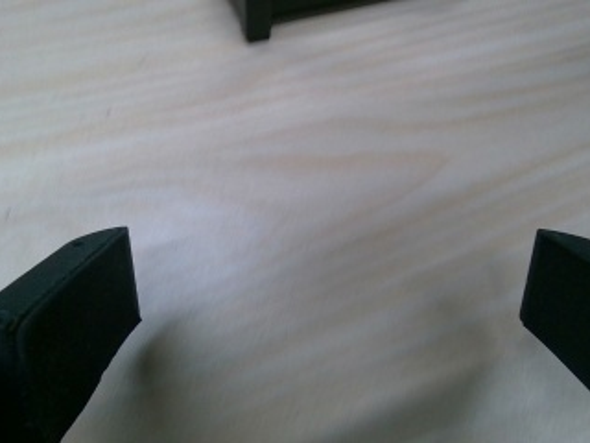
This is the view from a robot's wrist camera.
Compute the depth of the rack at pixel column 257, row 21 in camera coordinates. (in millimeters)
153
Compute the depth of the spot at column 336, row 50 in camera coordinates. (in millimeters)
161
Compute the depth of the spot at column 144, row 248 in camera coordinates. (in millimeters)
116
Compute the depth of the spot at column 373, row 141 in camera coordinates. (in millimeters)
138
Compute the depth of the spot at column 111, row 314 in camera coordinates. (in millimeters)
77
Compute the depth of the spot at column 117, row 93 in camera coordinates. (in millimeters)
145
